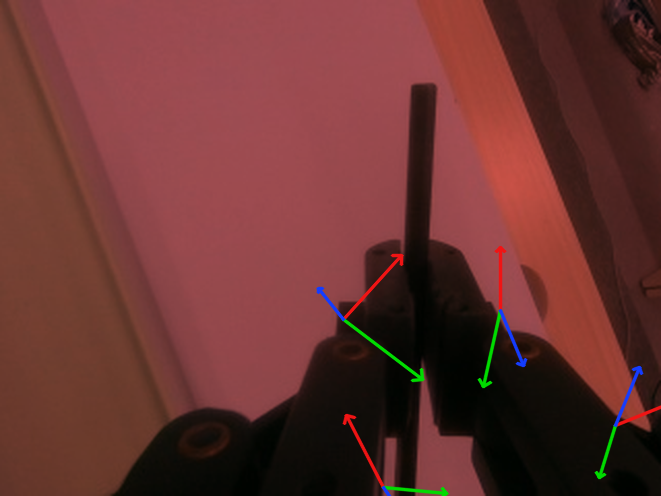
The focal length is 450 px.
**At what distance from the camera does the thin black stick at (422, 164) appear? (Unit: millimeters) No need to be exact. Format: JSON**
{"estimate_mm": 91}

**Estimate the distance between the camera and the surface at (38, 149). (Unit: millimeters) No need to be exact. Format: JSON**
{"estimate_mm": 203}

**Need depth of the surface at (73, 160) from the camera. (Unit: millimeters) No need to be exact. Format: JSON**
{"estimate_mm": 207}

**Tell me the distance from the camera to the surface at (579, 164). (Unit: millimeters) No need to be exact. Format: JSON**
{"estimate_mm": 1243}

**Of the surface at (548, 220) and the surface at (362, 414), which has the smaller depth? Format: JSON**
{"estimate": "surface at (362, 414)"}

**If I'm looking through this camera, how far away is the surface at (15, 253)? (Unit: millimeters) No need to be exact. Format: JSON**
{"estimate_mm": 193}

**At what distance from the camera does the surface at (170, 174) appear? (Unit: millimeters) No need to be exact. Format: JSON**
{"estimate_mm": 225}

